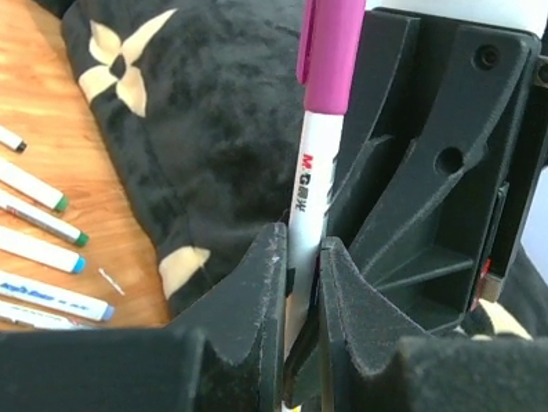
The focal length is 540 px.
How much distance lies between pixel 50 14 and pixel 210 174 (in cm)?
34.5

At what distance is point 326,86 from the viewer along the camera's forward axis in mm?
131

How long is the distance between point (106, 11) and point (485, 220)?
489mm

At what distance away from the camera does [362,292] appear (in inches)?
3.94

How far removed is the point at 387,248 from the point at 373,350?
0.271ft

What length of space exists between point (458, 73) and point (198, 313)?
0.111 metres

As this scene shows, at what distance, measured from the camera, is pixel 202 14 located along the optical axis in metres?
0.488

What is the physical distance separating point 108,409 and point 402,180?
0.137m

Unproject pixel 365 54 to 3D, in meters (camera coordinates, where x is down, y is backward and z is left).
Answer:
(-0.051, -0.177, -0.031)

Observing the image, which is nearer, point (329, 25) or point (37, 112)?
point (329, 25)

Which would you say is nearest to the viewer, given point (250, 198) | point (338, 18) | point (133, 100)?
point (338, 18)

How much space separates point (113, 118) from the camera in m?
0.516

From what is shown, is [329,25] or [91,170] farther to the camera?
[91,170]

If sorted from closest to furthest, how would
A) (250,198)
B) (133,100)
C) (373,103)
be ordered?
(373,103)
(250,198)
(133,100)

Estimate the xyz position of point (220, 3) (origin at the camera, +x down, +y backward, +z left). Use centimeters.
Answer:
(-18.8, -49.6, 5.0)

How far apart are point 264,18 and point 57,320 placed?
0.312 m

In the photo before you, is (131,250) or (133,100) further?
(133,100)

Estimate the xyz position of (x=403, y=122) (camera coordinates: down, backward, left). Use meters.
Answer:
(-0.029, -0.184, -0.045)

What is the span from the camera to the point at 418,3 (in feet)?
0.612

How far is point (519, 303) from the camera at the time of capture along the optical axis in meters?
0.371

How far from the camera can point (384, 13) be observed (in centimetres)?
17.7

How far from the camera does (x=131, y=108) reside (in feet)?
1.687

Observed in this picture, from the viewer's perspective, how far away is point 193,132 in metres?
0.451
